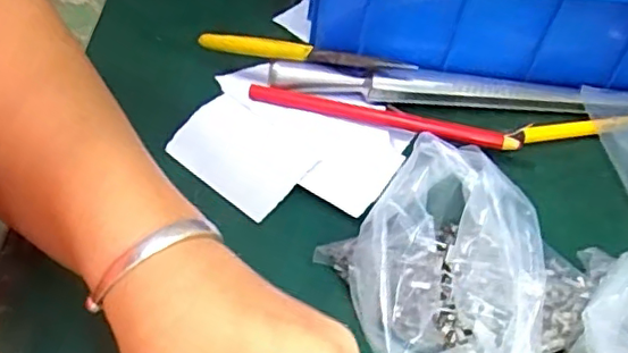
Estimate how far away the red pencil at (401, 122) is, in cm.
37.6
